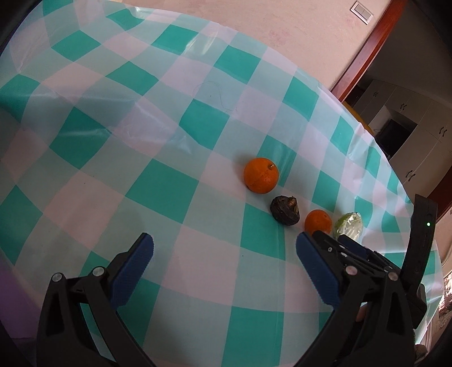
Check whether the width of the orange at pixel 261,174 is under 6 centimeters. Write 1 for yes and 0 for no.
Answer: 1
Estimate the distance between the camera and the fruit at pixel 283,207.
Answer: Somewhere near 19.6 centimeters.
Distance from the fruit at pixel 283,207 to the orange at pixel 261,174?
Answer: Around 4.7 centimeters, point to point.
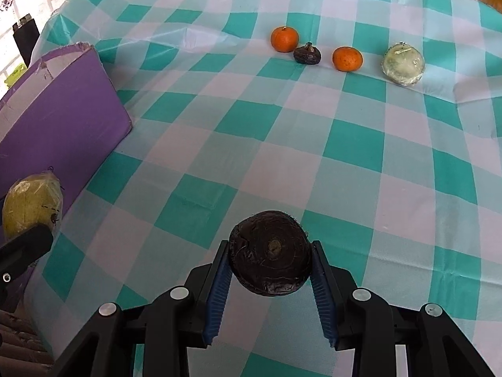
Check whether the width of the dark round fruit at pixel 269,247 is under 5 centimeters. Write 1 for yes and 0 for no.
Answer: 1
Estimate the distance between the camera and the small orange at pixel 284,38.
Answer: Somewhere near 31.6 centimeters.
Distance from the small orange at pixel 284,38 to the dark round fruit at pixel 269,247?
Answer: Around 32.5 centimeters, point to point.
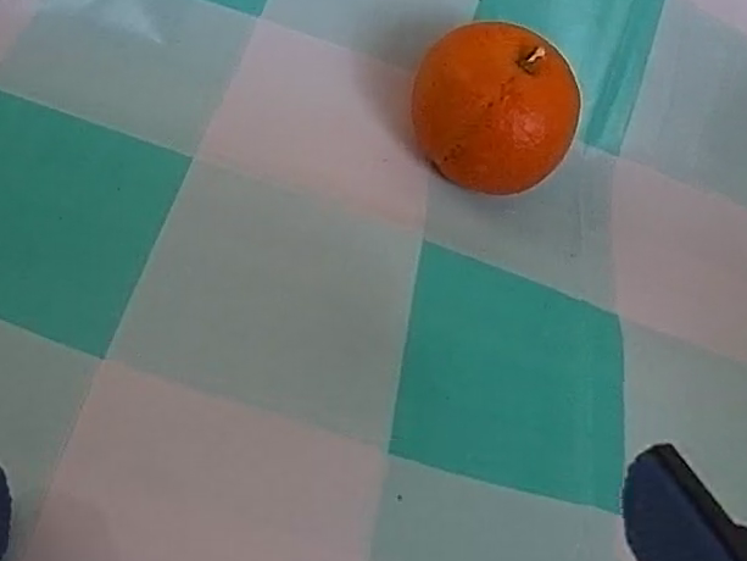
Estimate the distance between the camera and the orange.
Answer: Somewhere near 17.4 centimeters.
